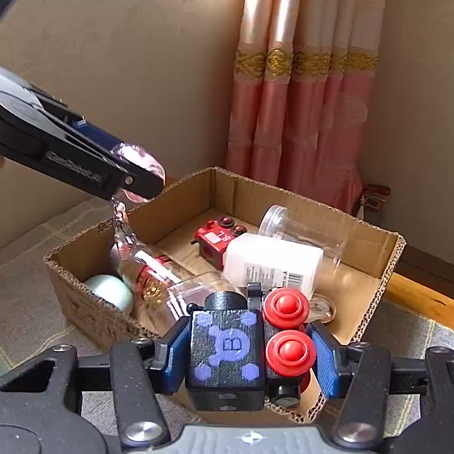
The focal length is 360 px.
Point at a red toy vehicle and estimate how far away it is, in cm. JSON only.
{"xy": [214, 238], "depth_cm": 38.1}
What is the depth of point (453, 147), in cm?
107.8
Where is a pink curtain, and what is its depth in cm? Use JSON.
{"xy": [302, 104], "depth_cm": 69.7}
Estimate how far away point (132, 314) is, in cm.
31.8
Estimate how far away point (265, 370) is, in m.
0.115
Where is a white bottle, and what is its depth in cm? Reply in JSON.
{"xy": [273, 264], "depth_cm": 32.2}
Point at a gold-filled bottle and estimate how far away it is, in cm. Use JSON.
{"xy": [154, 278], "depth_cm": 30.8}
